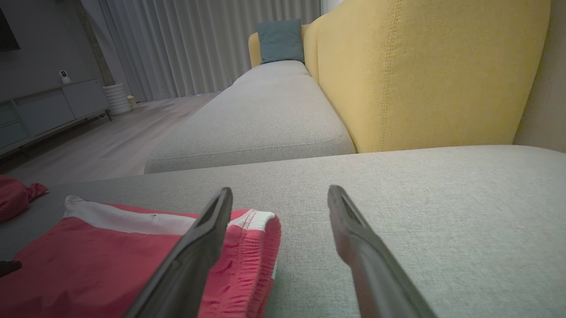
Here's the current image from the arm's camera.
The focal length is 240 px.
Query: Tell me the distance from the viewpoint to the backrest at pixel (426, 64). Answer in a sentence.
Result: From where the picture was taken, the backrest at pixel (426, 64) is about 435 mm away.
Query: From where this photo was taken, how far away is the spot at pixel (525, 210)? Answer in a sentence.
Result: The distance between the camera and the spot at pixel (525, 210) comes out to 227 mm.
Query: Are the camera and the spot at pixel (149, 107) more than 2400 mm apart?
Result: Yes.
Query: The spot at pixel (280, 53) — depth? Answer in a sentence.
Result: The z-distance from the camera to the spot at pixel (280, 53) is 2543 mm.
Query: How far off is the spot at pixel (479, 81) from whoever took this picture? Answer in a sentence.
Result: The distance between the lens and the spot at pixel (479, 81) is 438 mm.
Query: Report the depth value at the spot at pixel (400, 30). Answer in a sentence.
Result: The picture puts the spot at pixel (400, 30) at a depth of 428 mm.
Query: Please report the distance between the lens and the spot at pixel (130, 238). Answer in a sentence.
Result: The estimated depth of the spot at pixel (130, 238) from the camera is 225 mm.
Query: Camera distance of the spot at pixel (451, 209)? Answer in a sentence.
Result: The camera sees the spot at pixel (451, 209) at a depth of 240 mm.
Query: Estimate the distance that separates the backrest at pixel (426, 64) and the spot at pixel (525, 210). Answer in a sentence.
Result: The direct distance between the backrest at pixel (426, 64) and the spot at pixel (525, 210) works out to 302 mm.
